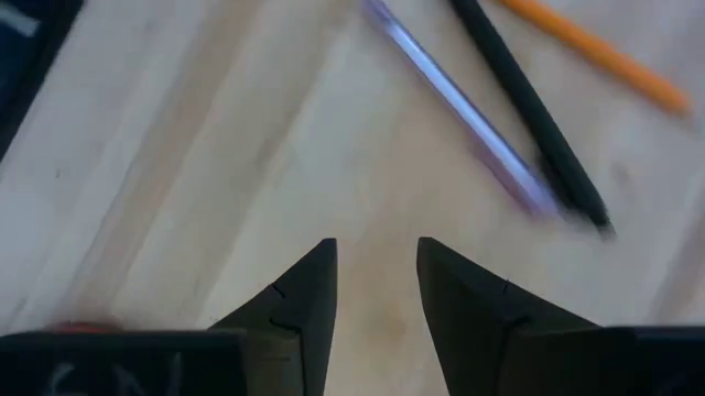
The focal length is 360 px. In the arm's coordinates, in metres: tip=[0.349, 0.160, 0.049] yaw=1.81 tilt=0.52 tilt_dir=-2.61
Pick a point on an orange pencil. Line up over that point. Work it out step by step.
Orange pencil: at (588, 44)
Where the gripper would land: (395, 255)
Offset right in the image ~ 0.092 m
Offset up in the image ~ 0.097 m
Image right, in the arm's axes = (cos(yaw), sin(yaw)) = (cos(1.81), sin(1.81)) = (-0.237, 0.972)
Image up, in the arm's axes = (-sin(yaw), cos(yaw)) = (-0.972, -0.237)
Move = offset right * image right + offset up * image up = 0.092 * (-0.237, 0.972) + 0.097 * (-0.972, -0.237) = (-0.116, 0.066) m
Target = tip + move = (0.349, 0.160) + (-0.116, 0.066) = (0.233, 0.226) m
Length of the move = sqrt((-0.116)**2 + 0.066**2) = 0.133 m
Lined up before the move (within 0.02 m)? 0.133 >= 0.02, so no
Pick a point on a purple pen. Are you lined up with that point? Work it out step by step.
Purple pen: at (524, 186)
Where the gripper would land: (395, 255)
Offset right in the image ~ 0.058 m
Offset up in the image ~ 0.030 m
Image right, in the arm's axes = (cos(yaw), sin(yaw)) = (cos(1.81), sin(1.81)) = (-0.237, 0.972)
Image up, in the arm's axes = (-sin(yaw), cos(yaw)) = (-0.972, -0.237)
Move = offset right * image right + offset up * image up = 0.058 * (-0.237, 0.972) + 0.030 * (-0.972, -0.237) = (-0.043, 0.049) m
Target = tip + move = (0.349, 0.160) + (-0.043, 0.049) = (0.306, 0.209) m
Length of the move = sqrt((-0.043)**2 + 0.049**2) = 0.065 m
Lined up (within 0.02 m)? 0.065 >= 0.02, so no
